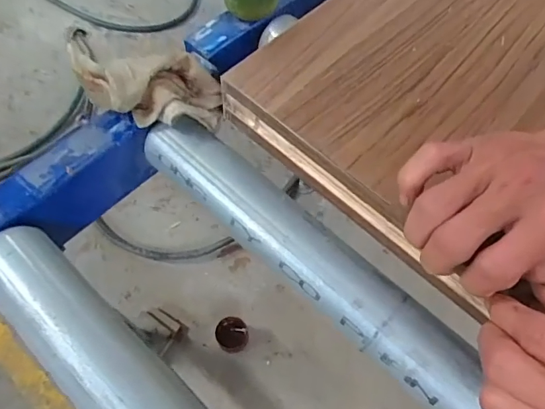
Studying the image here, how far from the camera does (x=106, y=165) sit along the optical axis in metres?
0.394

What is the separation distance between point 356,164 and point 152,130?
18.9 centimetres

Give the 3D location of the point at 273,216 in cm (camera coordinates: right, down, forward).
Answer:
(0.1, 0.9, 34.5)

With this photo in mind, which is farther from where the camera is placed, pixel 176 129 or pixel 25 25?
pixel 25 25

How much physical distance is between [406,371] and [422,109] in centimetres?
19.4

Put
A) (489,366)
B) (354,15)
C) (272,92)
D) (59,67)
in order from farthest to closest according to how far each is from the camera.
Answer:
(59,67)
(354,15)
(272,92)
(489,366)

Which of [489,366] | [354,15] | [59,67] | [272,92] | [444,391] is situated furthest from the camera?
[59,67]

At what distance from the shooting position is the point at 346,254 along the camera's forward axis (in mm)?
335

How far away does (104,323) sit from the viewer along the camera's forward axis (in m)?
0.310

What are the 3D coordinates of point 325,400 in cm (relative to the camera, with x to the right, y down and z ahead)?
(10.2, 38.0, 83.7)

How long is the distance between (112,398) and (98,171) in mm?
199

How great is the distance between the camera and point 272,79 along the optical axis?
0.339 meters

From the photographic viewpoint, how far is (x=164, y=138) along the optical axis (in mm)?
382

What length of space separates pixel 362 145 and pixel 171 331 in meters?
0.652

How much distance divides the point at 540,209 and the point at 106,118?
34.9 centimetres

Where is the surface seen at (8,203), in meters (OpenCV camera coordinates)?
(-0.215, -0.001, 0.351)

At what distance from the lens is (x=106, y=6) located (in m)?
1.316

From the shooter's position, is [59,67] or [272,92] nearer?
[272,92]

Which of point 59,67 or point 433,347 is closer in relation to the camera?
point 433,347

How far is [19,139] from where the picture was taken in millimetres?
1072

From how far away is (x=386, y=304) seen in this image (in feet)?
1.029

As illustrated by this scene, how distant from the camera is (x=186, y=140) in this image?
37.9 cm

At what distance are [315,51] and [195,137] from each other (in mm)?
126
